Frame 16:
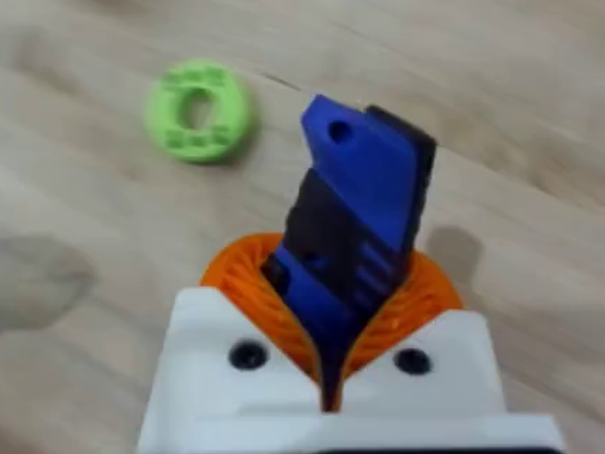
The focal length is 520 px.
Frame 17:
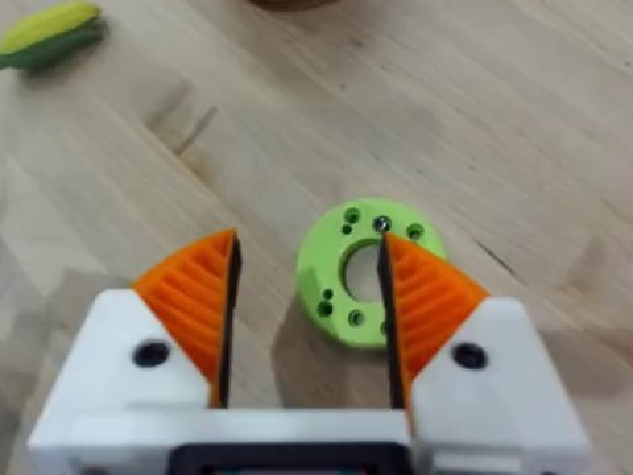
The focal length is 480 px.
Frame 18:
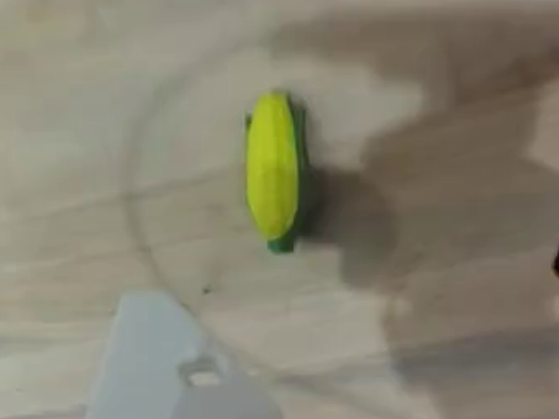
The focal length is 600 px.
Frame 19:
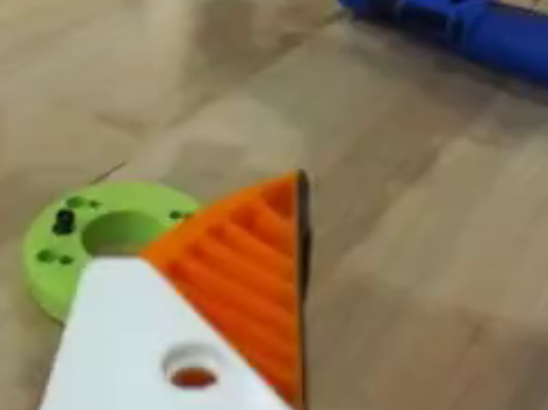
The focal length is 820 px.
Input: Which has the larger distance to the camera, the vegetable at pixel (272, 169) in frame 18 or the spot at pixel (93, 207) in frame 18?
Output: spot at pixel (93, 207) in frame 18
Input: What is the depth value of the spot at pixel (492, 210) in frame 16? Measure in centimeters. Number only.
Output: 40.1
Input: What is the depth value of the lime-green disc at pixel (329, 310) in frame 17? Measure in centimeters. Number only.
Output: 28.9
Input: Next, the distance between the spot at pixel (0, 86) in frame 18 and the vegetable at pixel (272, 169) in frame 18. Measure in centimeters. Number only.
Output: 20.0
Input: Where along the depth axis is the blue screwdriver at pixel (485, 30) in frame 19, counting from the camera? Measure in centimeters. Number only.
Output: 54.1
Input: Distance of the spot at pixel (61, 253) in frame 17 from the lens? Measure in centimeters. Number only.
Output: 34.7
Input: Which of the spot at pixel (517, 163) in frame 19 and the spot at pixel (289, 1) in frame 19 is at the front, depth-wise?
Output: spot at pixel (517, 163) in frame 19
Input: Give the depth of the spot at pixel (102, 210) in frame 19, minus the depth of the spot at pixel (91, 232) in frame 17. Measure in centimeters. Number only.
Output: 5.4
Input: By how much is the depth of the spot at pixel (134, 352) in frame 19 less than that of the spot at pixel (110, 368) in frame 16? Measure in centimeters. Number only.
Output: 32.2
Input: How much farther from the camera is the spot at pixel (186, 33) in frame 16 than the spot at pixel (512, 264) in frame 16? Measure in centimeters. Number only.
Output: 8.8
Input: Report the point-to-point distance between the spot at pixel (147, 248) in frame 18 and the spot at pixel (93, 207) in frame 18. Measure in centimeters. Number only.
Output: 4.6
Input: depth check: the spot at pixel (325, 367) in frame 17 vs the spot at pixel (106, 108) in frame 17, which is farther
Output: spot at pixel (106, 108) in frame 17
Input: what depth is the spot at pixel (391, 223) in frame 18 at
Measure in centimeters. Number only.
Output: 36.2
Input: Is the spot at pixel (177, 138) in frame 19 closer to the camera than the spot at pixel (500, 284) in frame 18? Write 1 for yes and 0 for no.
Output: 0
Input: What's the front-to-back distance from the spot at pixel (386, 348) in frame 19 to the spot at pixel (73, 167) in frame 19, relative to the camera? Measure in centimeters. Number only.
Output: 8.5
